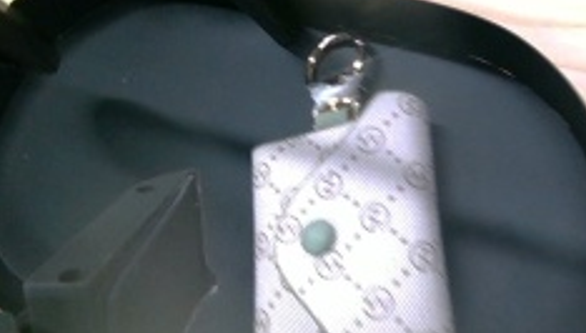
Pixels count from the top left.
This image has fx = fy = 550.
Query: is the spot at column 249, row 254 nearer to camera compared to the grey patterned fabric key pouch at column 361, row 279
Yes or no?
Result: no
